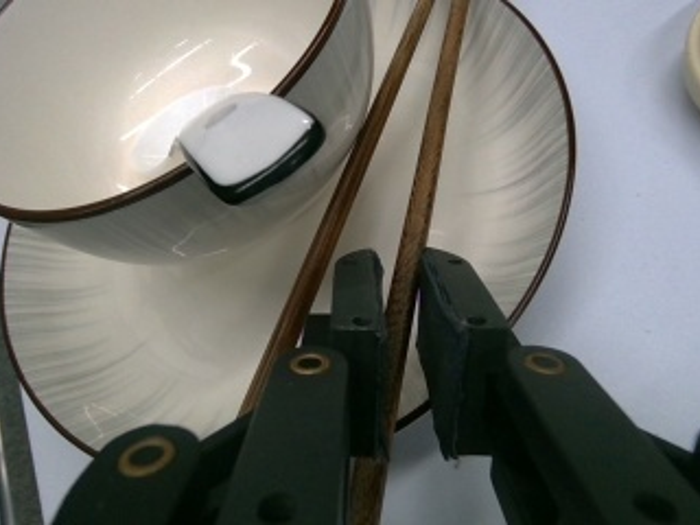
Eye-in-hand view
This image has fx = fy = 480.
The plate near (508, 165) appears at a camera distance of 14 cm.
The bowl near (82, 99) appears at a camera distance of 15 cm.
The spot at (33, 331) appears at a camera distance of 15 cm.
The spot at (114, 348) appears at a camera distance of 15 cm.
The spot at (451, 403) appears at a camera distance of 7 cm.
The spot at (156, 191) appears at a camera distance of 9 cm.
